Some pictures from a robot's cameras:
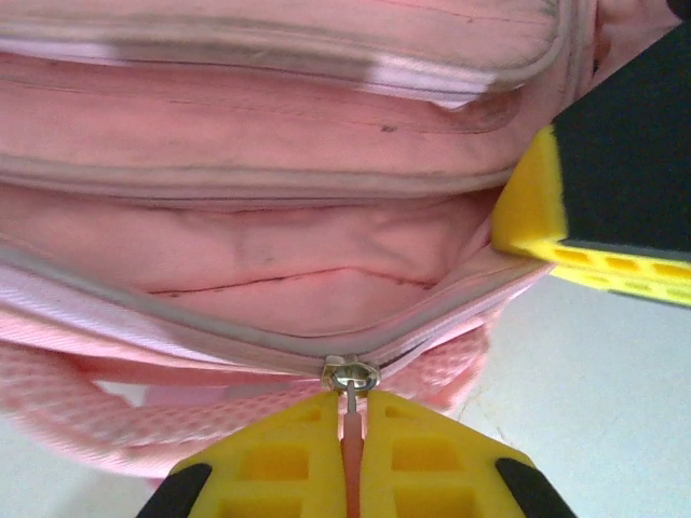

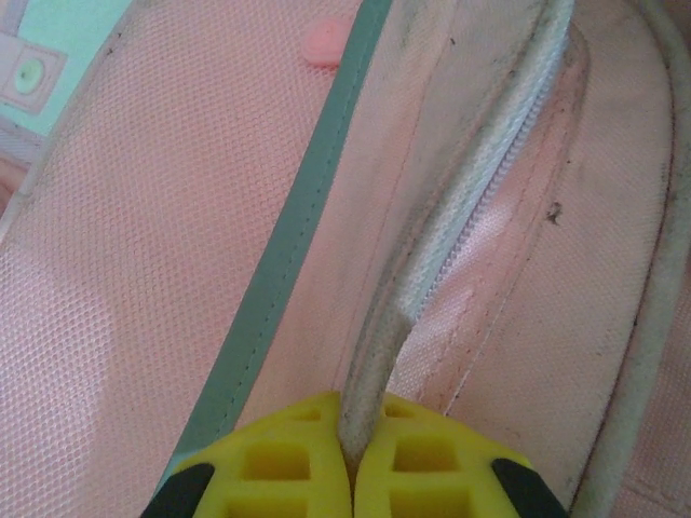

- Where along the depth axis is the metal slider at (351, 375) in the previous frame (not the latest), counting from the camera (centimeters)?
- 10.3 centimetres
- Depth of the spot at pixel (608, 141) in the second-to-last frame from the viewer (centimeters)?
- 10.2 centimetres
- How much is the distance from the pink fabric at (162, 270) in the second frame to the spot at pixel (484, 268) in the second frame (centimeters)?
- 8.1 centimetres
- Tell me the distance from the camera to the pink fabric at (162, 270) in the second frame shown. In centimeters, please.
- 10.9 centimetres
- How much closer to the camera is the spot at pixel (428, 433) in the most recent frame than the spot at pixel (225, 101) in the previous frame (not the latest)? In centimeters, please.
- 6.3 centimetres
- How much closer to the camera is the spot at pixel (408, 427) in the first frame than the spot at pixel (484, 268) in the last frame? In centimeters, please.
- 2.6 centimetres
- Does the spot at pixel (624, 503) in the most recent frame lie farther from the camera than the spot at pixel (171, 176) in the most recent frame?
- no
